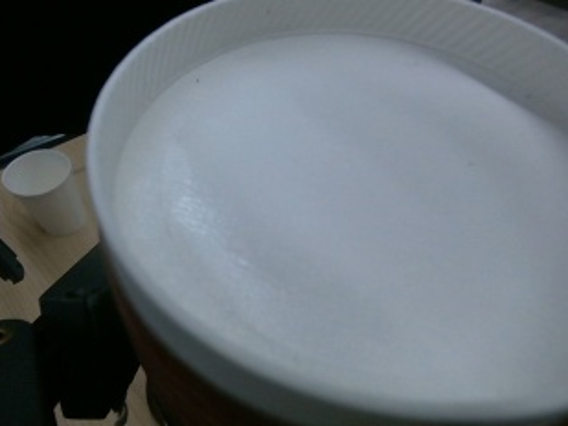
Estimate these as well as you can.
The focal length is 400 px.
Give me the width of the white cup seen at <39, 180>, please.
The white cup seen at <39, 180>: about 6.5 centimetres.
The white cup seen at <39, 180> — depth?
Roughly 49.3 centimetres.
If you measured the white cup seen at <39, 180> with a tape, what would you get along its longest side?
10.3 centimetres or so.
